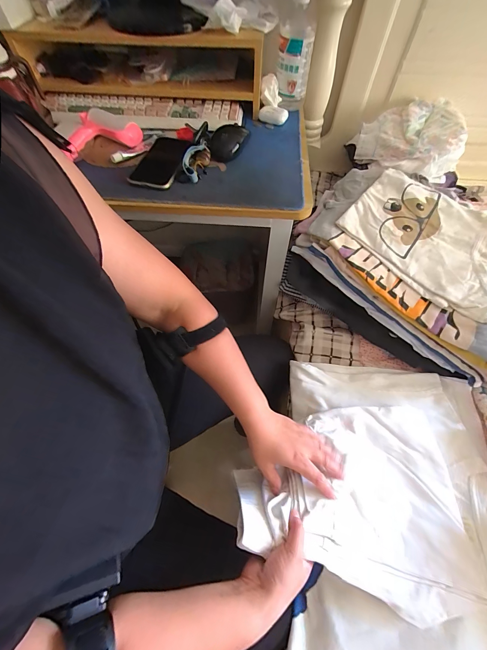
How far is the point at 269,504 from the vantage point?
38.5cm

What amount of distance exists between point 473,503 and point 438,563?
0.353ft

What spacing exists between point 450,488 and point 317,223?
49.2cm

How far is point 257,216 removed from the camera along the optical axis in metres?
0.462

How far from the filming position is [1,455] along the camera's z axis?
0.587ft

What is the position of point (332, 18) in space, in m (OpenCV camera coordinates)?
(0.159, -0.546, 0.492)

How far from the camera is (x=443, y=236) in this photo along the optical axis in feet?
1.681

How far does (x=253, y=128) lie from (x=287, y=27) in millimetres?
166

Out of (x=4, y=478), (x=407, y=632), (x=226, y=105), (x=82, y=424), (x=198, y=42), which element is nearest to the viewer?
(x=4, y=478)

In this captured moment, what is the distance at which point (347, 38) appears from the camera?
54.9cm

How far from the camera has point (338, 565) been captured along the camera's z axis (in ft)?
1.188

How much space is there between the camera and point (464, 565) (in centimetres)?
38.7

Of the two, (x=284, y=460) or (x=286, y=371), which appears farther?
(x=286, y=371)

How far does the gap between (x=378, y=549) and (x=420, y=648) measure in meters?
0.110

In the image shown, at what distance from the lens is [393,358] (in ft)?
1.808

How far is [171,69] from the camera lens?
0.601 meters

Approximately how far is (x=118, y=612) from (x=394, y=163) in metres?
0.853

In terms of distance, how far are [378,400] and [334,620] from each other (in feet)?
1.028

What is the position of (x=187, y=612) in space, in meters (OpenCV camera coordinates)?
(-0.055, 0.284, 0.277)

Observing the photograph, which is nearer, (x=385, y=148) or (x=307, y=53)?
(x=307, y=53)

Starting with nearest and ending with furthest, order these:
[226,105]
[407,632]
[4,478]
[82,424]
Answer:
[4,478] < [82,424] < [407,632] < [226,105]

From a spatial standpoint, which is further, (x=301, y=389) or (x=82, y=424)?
(x=301, y=389)

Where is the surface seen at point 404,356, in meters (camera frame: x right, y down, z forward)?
(0.303, 0.059, 0.530)
